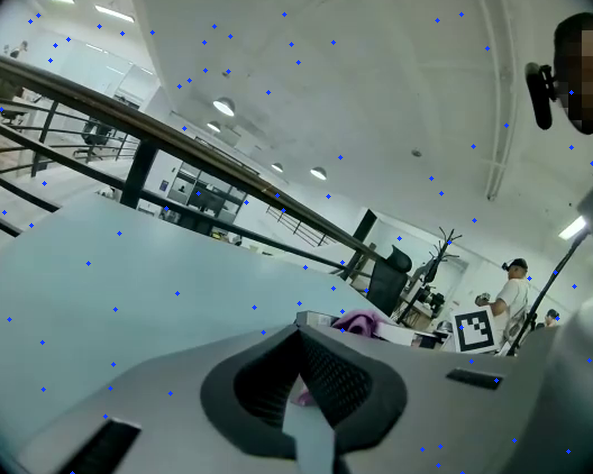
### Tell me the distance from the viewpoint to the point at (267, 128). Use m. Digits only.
4.87

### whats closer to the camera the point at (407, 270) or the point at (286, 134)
point at (407, 270)

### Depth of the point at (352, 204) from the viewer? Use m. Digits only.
5.23

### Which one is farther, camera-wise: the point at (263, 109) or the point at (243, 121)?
point at (243, 121)

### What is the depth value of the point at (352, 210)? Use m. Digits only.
5.19

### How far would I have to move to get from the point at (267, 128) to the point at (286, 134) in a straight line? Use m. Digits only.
0.70

